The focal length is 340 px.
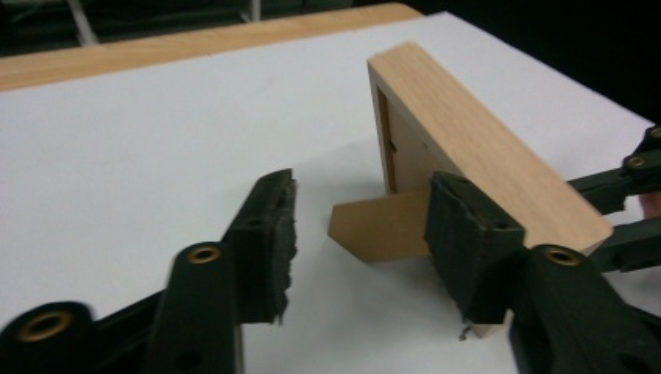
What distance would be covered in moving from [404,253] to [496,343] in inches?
3.05

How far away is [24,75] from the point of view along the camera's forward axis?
32.5 centimetres

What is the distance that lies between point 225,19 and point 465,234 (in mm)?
1949

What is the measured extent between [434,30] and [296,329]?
1.537ft

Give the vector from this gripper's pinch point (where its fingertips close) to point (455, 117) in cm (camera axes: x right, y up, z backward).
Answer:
(4.0, 3.5, -2.0)

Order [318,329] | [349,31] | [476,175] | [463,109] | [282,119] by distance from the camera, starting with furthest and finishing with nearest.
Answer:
[349,31] > [282,119] > [318,329] > [463,109] > [476,175]

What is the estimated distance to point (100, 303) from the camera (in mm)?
178

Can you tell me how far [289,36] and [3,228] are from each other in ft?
1.167

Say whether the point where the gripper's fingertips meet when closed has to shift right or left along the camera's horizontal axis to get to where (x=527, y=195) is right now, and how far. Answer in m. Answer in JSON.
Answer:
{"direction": "right", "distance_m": 0.050}

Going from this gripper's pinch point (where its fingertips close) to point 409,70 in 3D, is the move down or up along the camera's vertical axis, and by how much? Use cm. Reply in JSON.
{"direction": "up", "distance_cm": 6.1}

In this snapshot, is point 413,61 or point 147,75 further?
point 147,75

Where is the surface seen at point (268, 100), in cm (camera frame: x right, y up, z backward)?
(-5.8, 8.2, -31.8)

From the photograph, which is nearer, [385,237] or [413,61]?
[413,61]

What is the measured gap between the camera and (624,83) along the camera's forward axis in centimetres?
56.9

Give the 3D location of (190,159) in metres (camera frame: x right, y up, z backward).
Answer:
(-0.105, 0.021, -0.254)

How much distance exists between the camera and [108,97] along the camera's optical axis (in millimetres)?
288

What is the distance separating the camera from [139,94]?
0.974 ft

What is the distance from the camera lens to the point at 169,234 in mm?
211

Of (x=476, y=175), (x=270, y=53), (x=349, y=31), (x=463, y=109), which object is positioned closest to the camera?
(x=476, y=175)

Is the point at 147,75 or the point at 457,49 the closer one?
the point at 147,75

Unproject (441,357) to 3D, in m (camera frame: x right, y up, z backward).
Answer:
(0.061, -0.094, -0.185)

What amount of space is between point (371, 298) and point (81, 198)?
196 millimetres

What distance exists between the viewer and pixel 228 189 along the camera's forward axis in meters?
0.241

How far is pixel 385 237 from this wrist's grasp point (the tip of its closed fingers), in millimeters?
86

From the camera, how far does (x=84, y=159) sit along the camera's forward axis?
0.786ft

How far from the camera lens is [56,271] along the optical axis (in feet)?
0.608

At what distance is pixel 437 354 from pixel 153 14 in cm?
193.9
